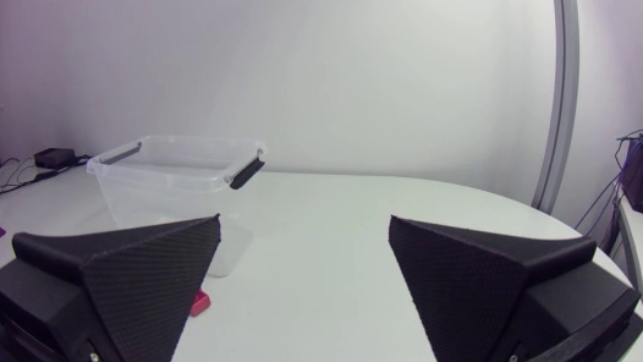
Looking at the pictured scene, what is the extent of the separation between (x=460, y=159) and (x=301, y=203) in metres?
0.504

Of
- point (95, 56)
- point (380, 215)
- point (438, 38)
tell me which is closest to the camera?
point (380, 215)

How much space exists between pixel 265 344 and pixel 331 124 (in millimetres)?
599

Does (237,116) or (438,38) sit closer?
(438,38)

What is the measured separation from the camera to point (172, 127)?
2.613 feet

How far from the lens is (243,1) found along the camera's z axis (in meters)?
0.630

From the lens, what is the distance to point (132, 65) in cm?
71.2

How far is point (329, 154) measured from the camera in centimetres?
80.0

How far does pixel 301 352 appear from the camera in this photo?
0.283 m

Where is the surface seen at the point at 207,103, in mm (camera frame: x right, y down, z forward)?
(-342, -228, 759)

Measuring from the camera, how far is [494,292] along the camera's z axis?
0.050 metres

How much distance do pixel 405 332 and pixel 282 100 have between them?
64.1 centimetres

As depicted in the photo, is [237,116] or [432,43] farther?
[237,116]

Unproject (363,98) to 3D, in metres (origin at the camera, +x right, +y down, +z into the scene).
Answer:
(0.116, -0.223, 0.728)

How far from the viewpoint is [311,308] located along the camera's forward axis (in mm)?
352

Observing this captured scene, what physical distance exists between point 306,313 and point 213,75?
26.78 inches

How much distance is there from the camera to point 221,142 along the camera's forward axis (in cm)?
47.4

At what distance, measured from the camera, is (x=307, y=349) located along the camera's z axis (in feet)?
0.948

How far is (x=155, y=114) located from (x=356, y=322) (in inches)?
33.17

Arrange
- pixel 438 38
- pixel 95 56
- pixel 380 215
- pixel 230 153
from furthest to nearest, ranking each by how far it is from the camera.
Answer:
pixel 95 56 > pixel 438 38 > pixel 380 215 > pixel 230 153

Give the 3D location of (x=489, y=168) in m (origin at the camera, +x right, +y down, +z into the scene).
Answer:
(0.543, -0.028, 0.781)

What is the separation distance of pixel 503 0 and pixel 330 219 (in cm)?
80.1

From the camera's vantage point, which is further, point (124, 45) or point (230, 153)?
point (124, 45)
